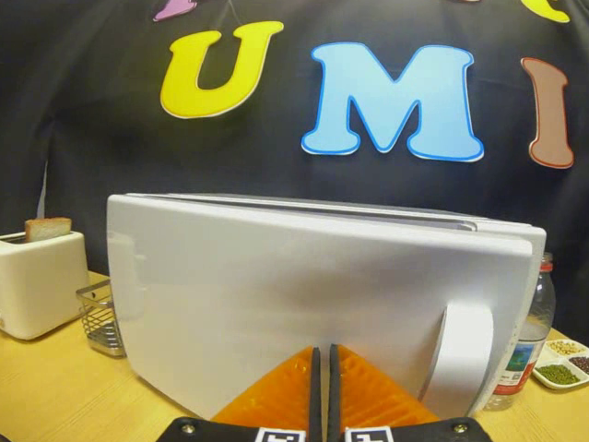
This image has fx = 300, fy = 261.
- The big white microwave at pixel <321, 301> and point <224, 224>: which one is nearer to the camera?
- the big white microwave at pixel <321, 301>
- How much distance separates the camera from the bottle at pixel <531, 338> in centimetres? Round it.
- 20 centimeters
- Of point <150, 176> and point <369, 316>, which has the smaller depth?
- point <369, 316>
- What's the camera depth reading for point <133, 168> in centimetres? Round it.
- 65 centimeters
- Find out if point <79, 292> is farther than 67 centimeters from the camera
- no
